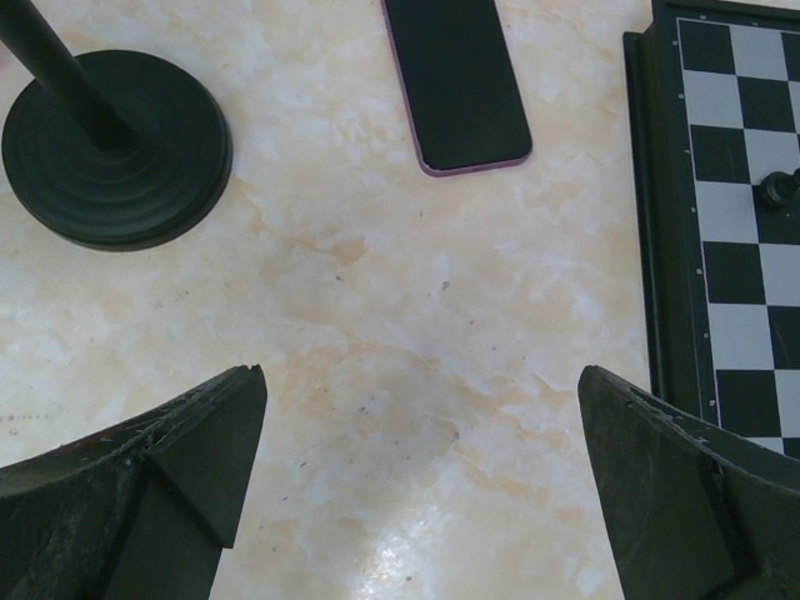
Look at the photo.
the phone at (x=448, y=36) lateral offset from jaws (mm; count left as positive): -15
forward reach from the jaw tips to the phone (mm): 262
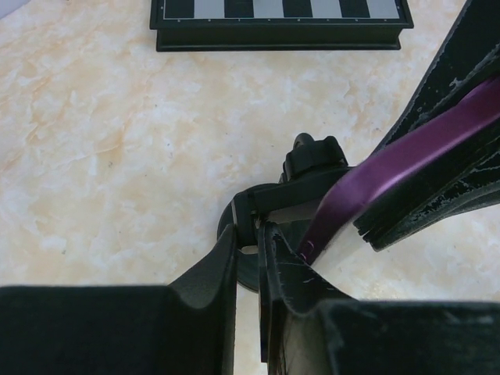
the slim purple-edged phone lateral offset from jaws (mm; count left as positive): -56
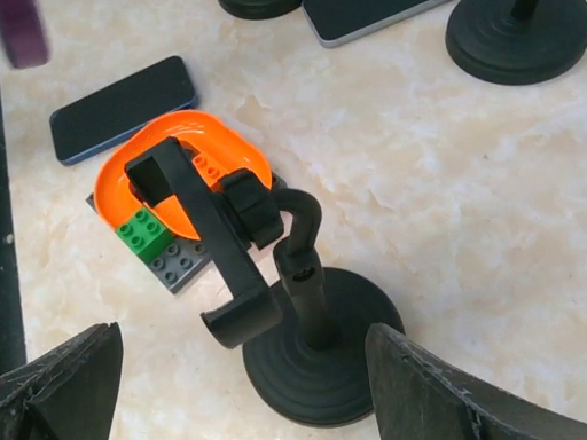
the black phone stand at (x=518, y=30) lateral offset from jaws (mm; use signs: + is left): -223
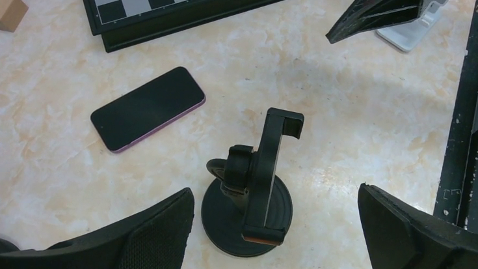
the phone lateral offset from jaws (mm; positive means left): 197
